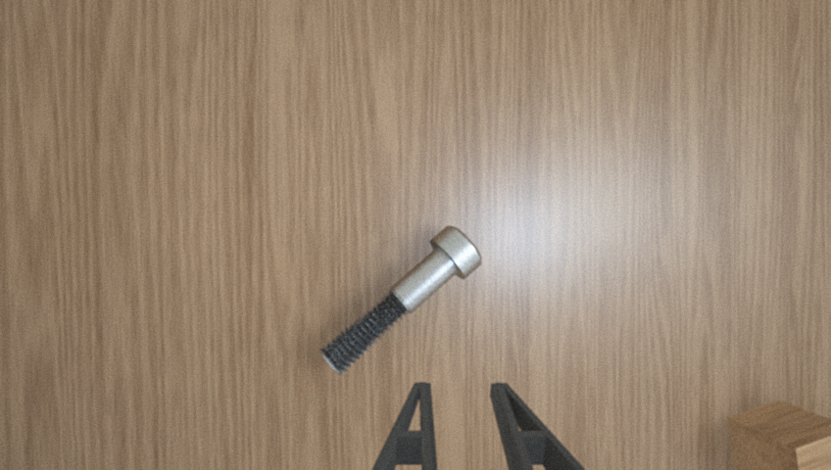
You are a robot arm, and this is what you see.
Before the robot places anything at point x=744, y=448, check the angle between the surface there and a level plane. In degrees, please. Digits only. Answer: 90
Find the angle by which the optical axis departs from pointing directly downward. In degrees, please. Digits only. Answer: 14
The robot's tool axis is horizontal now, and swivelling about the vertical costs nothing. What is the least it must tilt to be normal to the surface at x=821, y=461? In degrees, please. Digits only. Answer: 90
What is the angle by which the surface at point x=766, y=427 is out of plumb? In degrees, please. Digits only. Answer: 0
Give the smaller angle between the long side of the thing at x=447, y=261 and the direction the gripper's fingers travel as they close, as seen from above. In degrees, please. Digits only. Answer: 40
